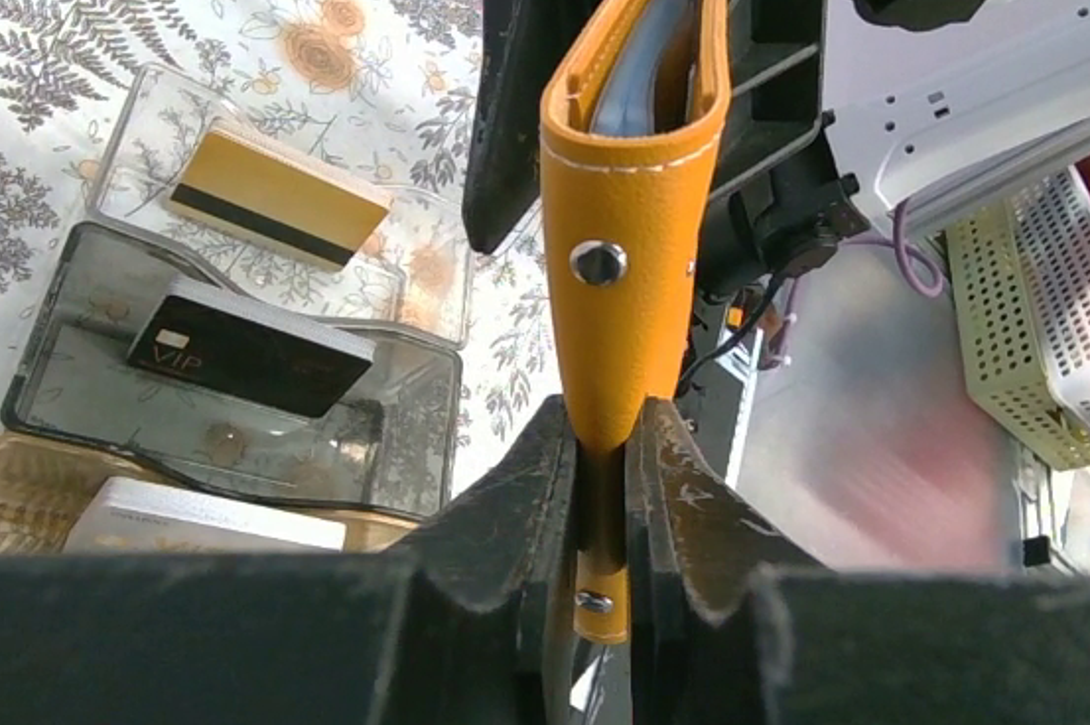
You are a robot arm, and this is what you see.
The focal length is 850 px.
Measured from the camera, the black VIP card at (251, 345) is 348 mm away.
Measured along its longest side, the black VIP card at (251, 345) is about 85 mm.
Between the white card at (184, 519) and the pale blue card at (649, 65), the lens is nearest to the pale blue card.
